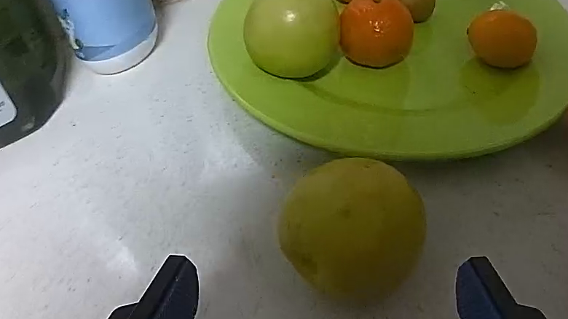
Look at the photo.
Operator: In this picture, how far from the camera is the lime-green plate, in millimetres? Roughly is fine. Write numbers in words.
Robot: Two hundred eighteen millimetres
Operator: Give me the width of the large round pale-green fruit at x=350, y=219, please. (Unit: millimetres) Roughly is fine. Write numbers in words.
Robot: Forty-six millimetres
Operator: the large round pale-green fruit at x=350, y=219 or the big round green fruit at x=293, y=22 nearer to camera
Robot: The large round pale-green fruit
